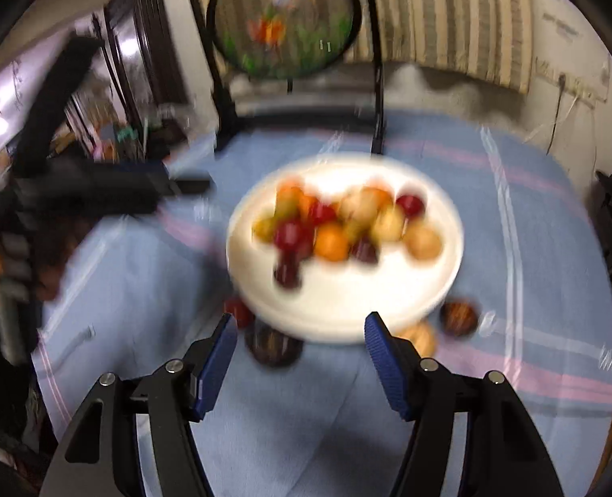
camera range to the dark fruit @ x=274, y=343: 19.2 cm.
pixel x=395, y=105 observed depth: 90.6 cm.
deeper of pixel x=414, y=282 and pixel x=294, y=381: Pixel x=414, y=282.
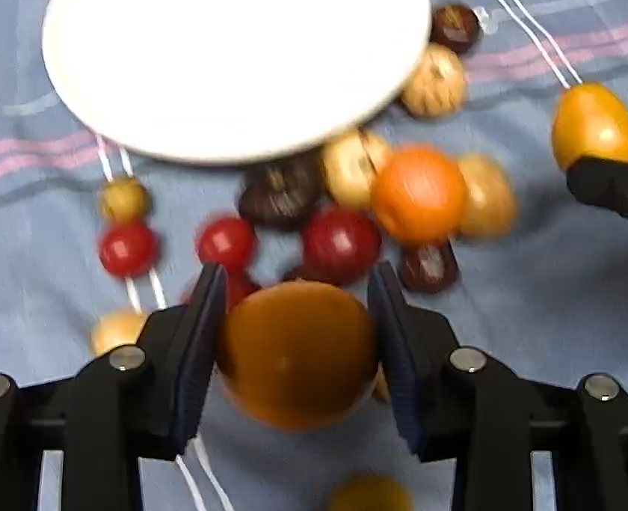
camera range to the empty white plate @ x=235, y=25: 27.4 cm.
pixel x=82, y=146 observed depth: 24.8 cm.
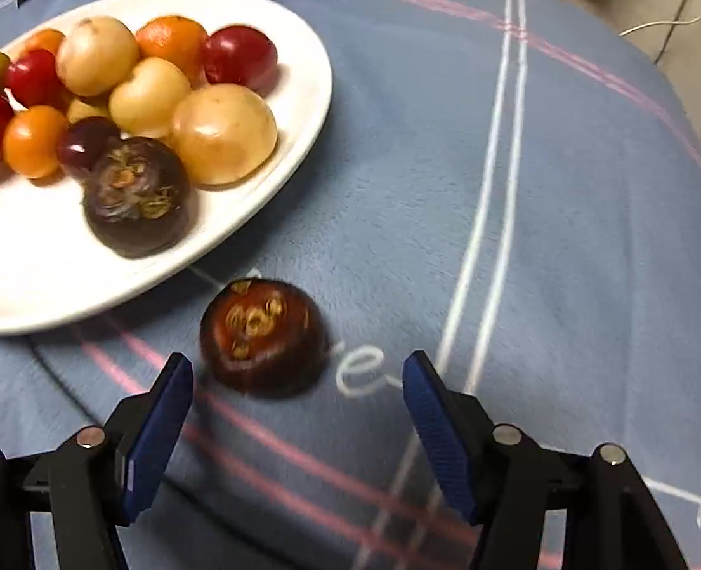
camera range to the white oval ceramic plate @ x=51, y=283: 12.2 cm.
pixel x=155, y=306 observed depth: 13.4 cm.
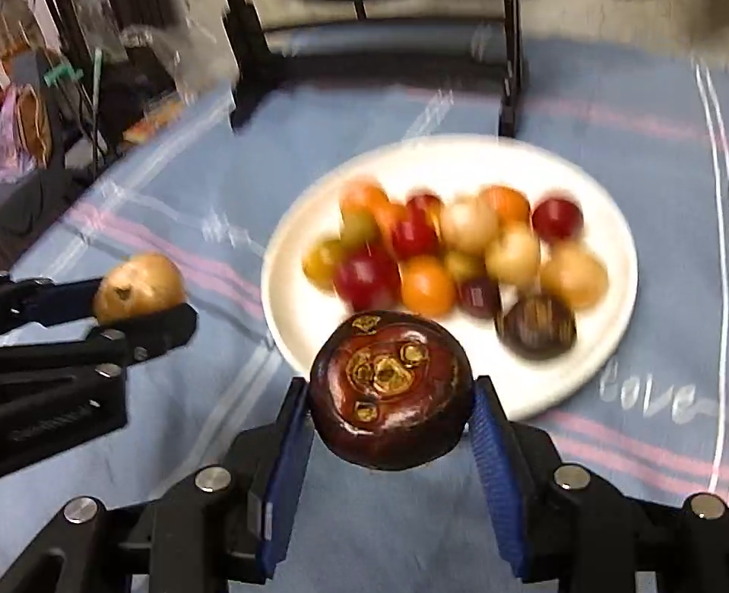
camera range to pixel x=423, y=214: 30.0 cm.
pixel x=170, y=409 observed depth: 31.0 cm.
